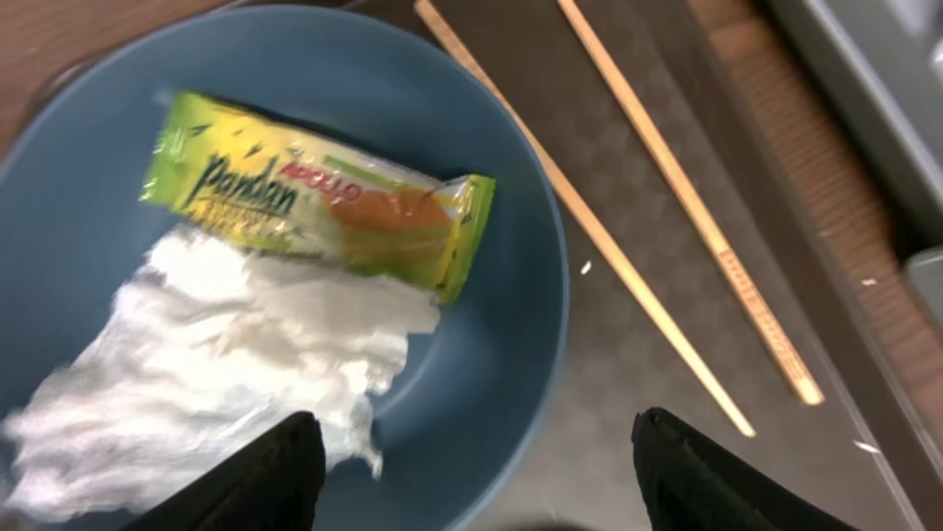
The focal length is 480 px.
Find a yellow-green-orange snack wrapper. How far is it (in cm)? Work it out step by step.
Location: (292, 193)
Edge pixels: (155, 151), (478, 244)
Size in pixels = √((478 − 155)² + (244 − 151)²) = 336 px
Physical size ≈ 13.0 cm
Depth = focal length × physical size / size in pixels = 480 × 13.0 / 336 = 18.6 cm
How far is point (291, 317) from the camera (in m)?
0.176
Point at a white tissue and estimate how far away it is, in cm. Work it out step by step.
Location: (243, 339)
Edge pixels: (42, 382), (405, 340)
Size in pixels = √((405 − 42)² + (382 − 340)²) = 365 px
Physical size ≈ 12.6 cm
Depth = focal length × physical size / size in pixels = 480 × 12.6 / 365 = 16.6 cm
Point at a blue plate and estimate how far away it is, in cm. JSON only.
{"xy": [313, 64], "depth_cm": 18.5}
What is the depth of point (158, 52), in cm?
17.0
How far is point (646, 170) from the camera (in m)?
0.213
